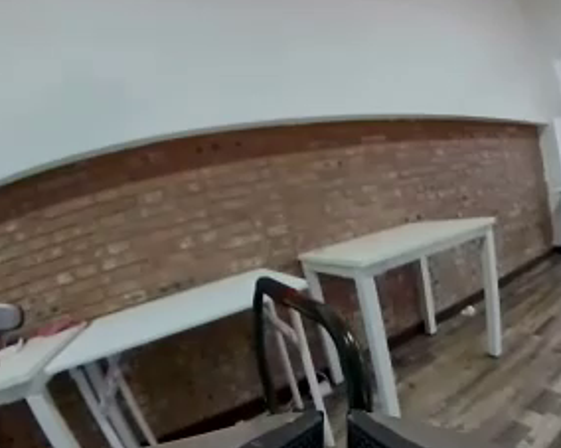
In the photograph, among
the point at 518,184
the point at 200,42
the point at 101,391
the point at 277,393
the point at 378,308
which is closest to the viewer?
the point at 378,308

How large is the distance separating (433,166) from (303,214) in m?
1.00

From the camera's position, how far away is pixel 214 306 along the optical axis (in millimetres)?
882

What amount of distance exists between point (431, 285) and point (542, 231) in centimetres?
167.3

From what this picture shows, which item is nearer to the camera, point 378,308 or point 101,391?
point 378,308

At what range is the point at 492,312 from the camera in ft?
3.95

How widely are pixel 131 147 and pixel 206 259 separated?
58.8cm

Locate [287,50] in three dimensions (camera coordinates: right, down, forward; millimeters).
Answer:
(15, -861, 1418)

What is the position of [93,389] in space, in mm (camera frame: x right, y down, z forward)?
(-847, 689, 1110)

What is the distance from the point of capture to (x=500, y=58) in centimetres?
198.9

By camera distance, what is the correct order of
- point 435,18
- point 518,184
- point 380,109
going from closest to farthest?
point 380,109 → point 435,18 → point 518,184

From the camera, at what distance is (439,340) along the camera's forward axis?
1.57 meters

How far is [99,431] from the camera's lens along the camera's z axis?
1148 millimetres

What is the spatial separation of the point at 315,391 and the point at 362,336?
683mm

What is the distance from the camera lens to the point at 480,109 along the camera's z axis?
72.75 inches

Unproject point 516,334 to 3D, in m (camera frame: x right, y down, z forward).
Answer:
(1.361, 0.610, 1.329)

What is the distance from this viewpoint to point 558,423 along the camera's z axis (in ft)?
2.15

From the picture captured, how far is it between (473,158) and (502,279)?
3.392 ft

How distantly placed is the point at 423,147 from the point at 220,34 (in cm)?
135.5

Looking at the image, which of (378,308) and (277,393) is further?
(277,393)

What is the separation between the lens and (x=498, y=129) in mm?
2109

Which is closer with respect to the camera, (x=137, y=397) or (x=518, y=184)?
(x=137, y=397)

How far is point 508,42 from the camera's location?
205.7cm
